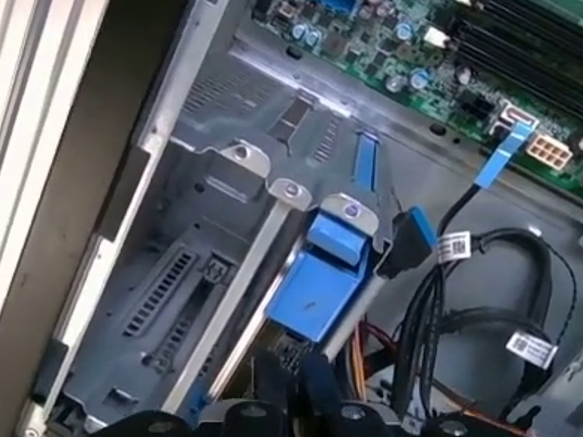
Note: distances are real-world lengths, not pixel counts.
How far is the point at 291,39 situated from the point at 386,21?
48 millimetres

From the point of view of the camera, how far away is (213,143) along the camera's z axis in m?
0.179

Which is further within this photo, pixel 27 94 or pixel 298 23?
pixel 27 94

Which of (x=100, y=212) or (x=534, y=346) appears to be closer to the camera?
(x=100, y=212)

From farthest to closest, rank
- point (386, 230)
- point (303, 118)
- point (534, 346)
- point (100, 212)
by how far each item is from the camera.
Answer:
point (534, 346), point (303, 118), point (386, 230), point (100, 212)

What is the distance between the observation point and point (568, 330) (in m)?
0.344

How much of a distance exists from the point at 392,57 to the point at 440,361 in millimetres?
186

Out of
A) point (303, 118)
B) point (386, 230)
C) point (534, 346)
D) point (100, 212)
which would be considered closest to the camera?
point (100, 212)

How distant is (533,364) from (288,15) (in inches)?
8.71

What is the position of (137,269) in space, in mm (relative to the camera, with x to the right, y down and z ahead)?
(-83, 27, 311)

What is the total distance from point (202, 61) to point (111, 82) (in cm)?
2.5

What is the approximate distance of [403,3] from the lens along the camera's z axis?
0.285 meters

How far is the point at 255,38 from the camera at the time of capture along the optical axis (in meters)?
0.309

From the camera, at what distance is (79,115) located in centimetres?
15.8

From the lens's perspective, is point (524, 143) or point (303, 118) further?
point (524, 143)

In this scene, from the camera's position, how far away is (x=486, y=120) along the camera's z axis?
0.973 feet

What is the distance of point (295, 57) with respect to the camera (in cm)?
31.2

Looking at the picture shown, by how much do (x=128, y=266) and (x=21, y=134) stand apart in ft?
0.402

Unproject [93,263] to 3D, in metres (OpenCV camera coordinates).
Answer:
(-0.063, 0.014, 0.182)

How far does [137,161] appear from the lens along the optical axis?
16.8cm

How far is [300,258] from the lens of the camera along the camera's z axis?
0.598 ft

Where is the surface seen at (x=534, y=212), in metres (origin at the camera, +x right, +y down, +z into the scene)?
(0.130, -0.003, 0.326)

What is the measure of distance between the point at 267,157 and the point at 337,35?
14.5cm
